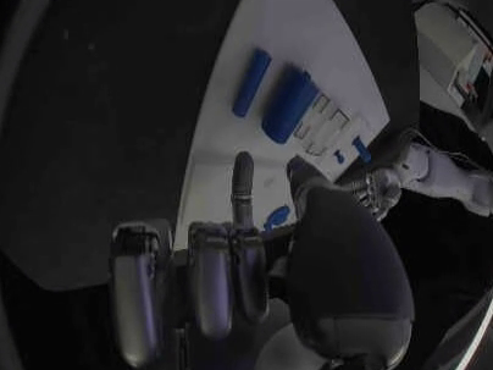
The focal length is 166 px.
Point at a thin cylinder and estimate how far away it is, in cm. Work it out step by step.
Location: (249, 82)
Endpoints: (236, 114), (264, 52)
Apparent size = √((264 - 236)² + (114 - 52)²) = 68 px
Actual size ≈ 5.0 cm
Depth = focal length · actual size / apparent size = 166 · 5.0 / 68 = 12.2 cm
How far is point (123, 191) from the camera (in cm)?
14.4
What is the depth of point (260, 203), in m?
0.294
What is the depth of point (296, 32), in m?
0.109
